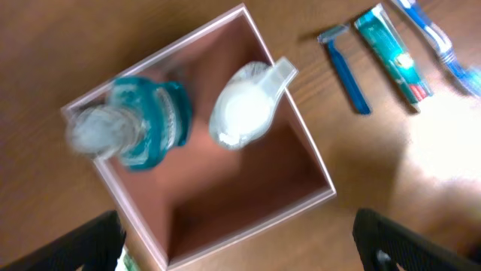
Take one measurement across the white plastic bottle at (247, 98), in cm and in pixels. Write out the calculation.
Real span: about 3.7 cm
Edges: (224, 87), (275, 112)
Span in pixels = sqrt((275 - 224)^2 + (112 - 87)^2) = 57 px
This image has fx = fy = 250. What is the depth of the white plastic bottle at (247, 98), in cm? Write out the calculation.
Depth = focal length * real span / span in pixels = 250 * 3.7 / 57 = 16.2 cm
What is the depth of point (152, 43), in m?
0.31
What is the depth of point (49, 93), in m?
0.32
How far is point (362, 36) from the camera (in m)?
0.30
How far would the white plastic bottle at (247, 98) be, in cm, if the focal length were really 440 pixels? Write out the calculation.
Depth = focal length * real span / span in pixels = 440 * 3.7 / 57 = 28.6 cm
